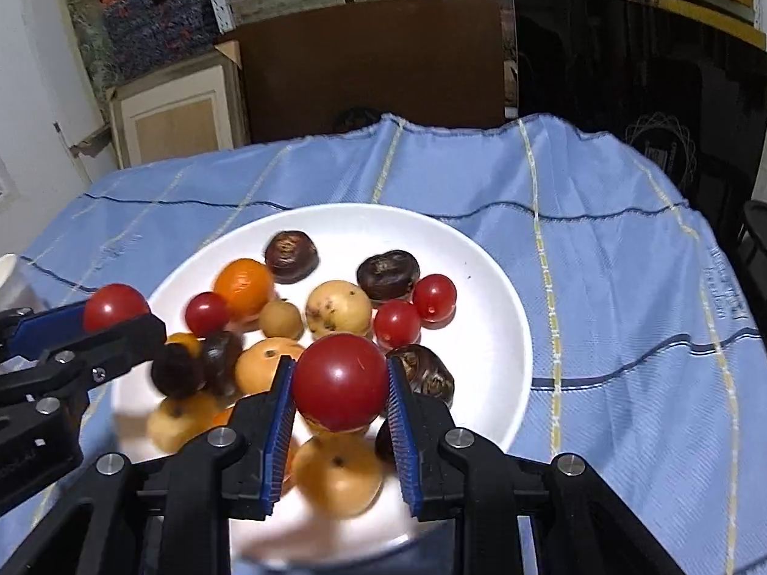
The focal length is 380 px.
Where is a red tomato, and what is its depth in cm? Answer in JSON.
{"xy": [341, 375], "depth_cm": 10.5}
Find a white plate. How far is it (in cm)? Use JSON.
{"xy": [486, 347], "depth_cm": 20.4}
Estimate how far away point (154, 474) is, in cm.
7.0
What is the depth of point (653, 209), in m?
0.262
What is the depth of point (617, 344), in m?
0.194
